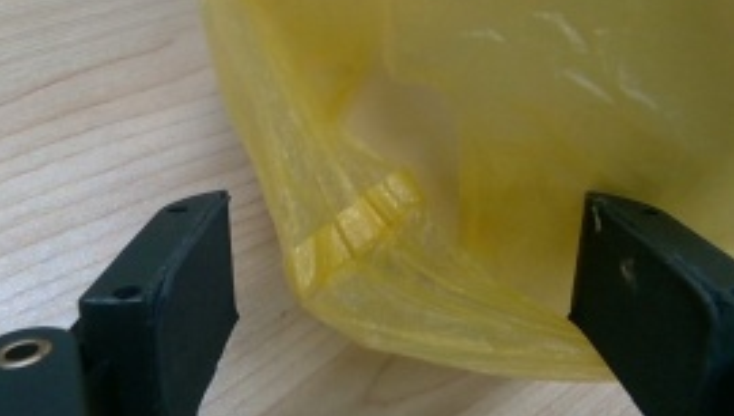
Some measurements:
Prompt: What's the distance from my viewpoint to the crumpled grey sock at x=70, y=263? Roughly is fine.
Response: No crumpled grey sock visible.

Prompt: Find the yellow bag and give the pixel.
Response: x=357, y=232

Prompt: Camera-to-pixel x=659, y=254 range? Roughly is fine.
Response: 79 mm.

